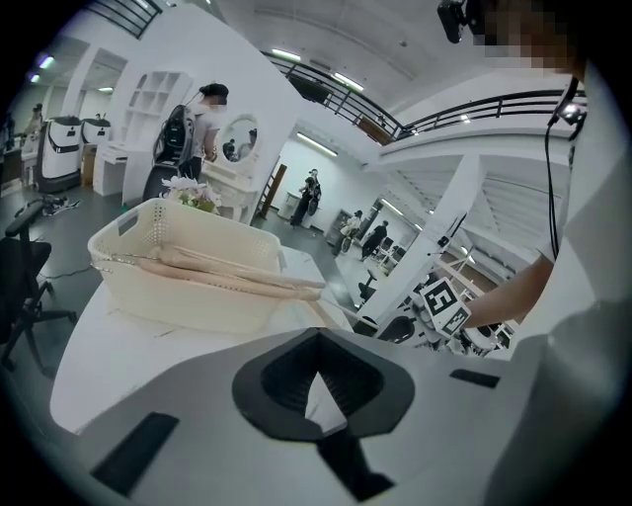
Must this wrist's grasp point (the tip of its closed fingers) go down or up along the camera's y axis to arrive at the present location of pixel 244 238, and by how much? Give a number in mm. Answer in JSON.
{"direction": "up", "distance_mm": 102}

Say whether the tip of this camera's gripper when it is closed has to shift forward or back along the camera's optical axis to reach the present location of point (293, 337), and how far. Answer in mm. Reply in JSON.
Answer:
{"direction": "back", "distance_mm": 18}

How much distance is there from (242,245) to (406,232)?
5391 mm

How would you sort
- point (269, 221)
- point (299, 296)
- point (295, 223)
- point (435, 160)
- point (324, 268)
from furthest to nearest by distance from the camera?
1. point (295, 223)
2. point (269, 221)
3. point (324, 268)
4. point (435, 160)
5. point (299, 296)

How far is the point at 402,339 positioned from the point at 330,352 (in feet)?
0.863

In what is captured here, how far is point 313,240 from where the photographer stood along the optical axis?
378.1 centimetres

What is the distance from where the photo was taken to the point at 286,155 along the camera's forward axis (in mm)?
3610

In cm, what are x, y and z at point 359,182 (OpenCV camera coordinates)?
(134.3, -219.4, 412.0)

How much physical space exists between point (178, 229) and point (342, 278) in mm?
2656

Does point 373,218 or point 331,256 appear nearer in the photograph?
point 331,256

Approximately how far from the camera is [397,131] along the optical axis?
111.09 inches

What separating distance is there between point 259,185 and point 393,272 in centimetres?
199.2

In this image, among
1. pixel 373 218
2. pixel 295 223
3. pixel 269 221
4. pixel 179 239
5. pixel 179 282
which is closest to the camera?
pixel 179 282

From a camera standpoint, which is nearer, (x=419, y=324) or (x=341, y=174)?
(x=419, y=324)

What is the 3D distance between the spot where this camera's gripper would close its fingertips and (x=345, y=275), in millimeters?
2912

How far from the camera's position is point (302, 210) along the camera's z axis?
361.3 centimetres

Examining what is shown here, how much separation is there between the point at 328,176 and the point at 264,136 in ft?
9.124

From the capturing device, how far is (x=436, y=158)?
152.2cm

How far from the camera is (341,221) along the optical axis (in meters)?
4.585

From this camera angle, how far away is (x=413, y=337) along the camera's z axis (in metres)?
0.239

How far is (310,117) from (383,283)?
351.0 centimetres

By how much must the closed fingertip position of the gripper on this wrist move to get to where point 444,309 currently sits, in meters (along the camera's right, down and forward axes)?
(0.213, 0.040, 0.089)

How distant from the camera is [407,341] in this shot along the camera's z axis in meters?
0.242

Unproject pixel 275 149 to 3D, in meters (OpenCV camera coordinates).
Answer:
(-0.510, -1.344, 1.633)

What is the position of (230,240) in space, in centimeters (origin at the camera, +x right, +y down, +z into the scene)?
(-24.3, -4.2, 39.5)

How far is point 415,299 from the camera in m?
0.264

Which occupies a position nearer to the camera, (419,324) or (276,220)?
(419,324)
